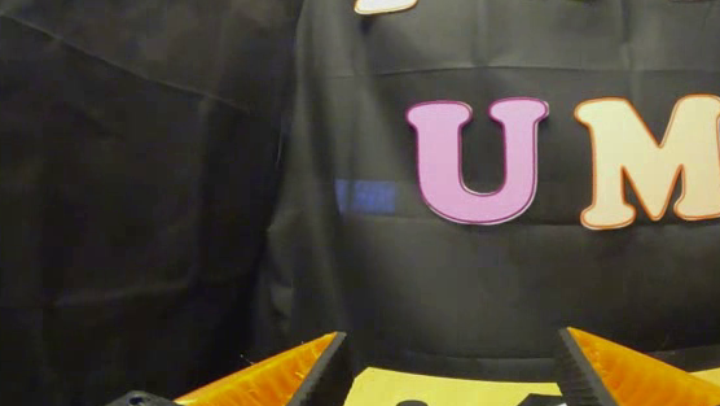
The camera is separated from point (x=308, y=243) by 100.1 centimetres.
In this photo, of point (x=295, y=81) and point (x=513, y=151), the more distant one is point (x=295, y=81).
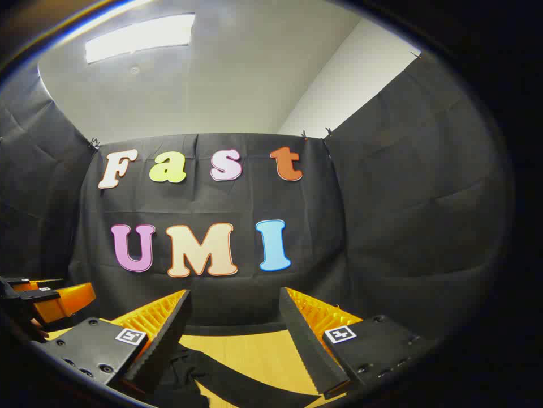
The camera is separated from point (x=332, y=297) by 93.5 centimetres.
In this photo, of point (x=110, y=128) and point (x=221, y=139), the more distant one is point (x=110, y=128).
